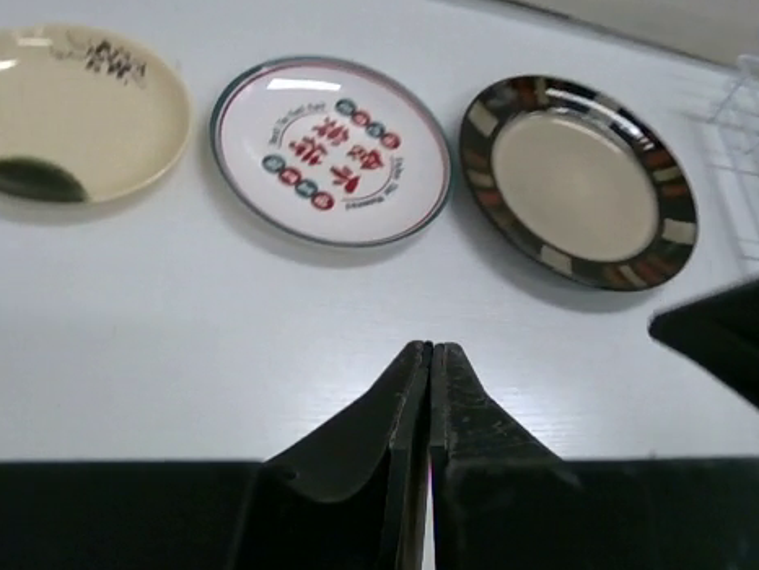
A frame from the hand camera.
The arm's lateral step to align the jaws with the black-rimmed cream plate located at (569, 175) is 10.5 cm to the right.
Moving straight along its axis, the tool tip reaches the level of the black-rimmed cream plate located at (569, 175) after 33.6 cm.
